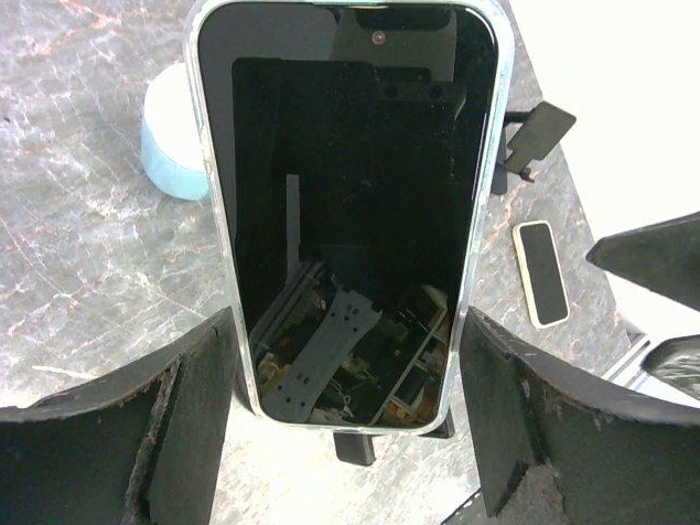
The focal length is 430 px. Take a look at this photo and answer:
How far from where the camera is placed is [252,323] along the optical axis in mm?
143

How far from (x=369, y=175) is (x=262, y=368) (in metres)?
0.080

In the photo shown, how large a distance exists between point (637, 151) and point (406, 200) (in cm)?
70.7

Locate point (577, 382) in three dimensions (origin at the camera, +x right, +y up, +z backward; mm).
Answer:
(44, -23, -83)

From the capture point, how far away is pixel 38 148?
0.352 m

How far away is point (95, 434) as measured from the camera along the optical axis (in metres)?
0.063

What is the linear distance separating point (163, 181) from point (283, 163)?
0.890 feet

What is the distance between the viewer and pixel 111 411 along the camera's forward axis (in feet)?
0.224

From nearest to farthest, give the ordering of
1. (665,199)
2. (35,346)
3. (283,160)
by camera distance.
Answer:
(283,160)
(35,346)
(665,199)

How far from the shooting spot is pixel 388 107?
4.17 inches

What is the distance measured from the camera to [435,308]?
0.442ft

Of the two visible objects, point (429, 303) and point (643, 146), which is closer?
point (429, 303)

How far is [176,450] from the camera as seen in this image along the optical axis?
0.298ft

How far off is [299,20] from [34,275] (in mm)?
343

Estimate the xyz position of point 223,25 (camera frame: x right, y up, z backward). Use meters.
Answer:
(-0.029, 0.055, -0.100)

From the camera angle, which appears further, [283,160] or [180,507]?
[283,160]

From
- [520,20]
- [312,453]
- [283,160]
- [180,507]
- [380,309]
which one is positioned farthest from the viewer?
[520,20]

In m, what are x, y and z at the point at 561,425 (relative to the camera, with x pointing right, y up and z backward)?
(0.036, -0.028, -0.072)

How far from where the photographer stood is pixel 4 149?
34.2 cm

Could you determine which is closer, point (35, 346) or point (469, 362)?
point (469, 362)

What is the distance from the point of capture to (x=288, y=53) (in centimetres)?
10.2

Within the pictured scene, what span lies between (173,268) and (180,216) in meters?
0.048

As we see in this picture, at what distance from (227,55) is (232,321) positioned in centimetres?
7.5
